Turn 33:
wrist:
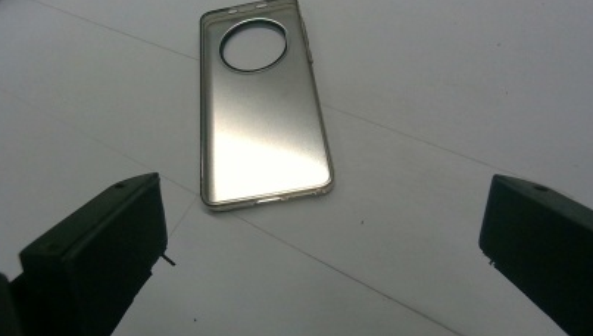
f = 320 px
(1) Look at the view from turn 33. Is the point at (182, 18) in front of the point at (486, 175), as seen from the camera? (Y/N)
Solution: N
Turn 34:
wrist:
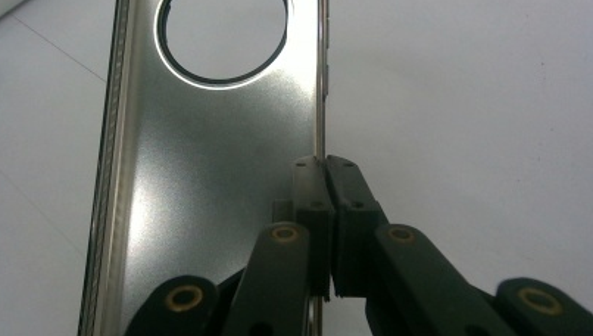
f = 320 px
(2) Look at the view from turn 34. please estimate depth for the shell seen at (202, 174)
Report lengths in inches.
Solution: About 3.9in
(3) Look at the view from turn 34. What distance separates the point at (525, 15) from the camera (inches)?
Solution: About 9.1in
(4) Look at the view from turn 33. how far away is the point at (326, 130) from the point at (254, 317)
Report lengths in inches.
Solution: About 4.7in
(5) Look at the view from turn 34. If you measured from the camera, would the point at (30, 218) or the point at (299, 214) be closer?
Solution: The point at (299, 214)
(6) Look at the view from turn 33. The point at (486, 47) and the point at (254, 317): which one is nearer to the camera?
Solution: The point at (254, 317)
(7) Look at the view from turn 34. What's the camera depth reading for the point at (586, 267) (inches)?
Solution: About 6.3in
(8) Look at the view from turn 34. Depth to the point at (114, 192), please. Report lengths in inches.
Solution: About 3.7in
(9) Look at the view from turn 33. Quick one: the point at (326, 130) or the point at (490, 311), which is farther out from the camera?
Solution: The point at (326, 130)
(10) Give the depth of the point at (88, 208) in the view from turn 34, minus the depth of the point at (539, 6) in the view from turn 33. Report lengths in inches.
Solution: -1.5in
